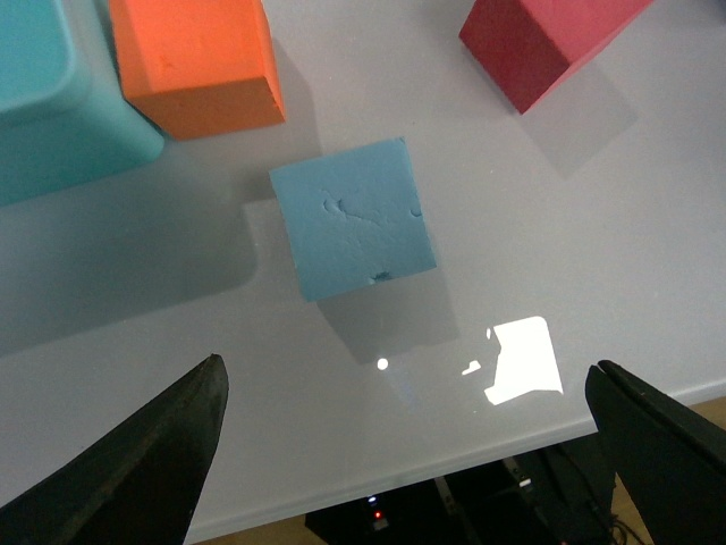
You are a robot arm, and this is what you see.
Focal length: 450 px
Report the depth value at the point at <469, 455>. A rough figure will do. 25 centimeters
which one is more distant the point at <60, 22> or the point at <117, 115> the point at <117, 115>
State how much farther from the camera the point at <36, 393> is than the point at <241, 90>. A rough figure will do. 5 centimeters
